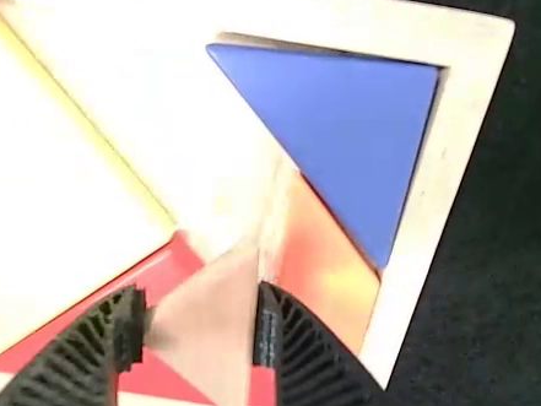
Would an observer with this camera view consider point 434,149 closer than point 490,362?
Yes

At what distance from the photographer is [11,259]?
0.151m

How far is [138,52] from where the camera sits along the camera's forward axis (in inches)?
5.14

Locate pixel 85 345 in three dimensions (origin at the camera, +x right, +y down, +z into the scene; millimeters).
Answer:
(-36, 28, 105)

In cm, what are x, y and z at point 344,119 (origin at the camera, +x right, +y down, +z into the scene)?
(1.8, -2.0, 13.7)

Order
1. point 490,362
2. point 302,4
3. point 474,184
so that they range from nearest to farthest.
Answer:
point 302,4
point 474,184
point 490,362

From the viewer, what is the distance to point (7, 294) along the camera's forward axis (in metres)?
0.155

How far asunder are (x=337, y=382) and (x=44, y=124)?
9.3cm

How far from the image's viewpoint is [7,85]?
0.433ft

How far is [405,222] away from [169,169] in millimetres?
63

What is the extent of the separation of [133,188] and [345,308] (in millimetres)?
68

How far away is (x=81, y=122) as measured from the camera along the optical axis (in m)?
0.137

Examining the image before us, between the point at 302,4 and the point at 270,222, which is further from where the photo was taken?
the point at 270,222

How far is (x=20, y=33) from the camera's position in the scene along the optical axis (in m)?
0.128

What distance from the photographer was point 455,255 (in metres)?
0.155

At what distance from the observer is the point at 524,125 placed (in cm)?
14.1

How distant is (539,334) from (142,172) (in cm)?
12.1
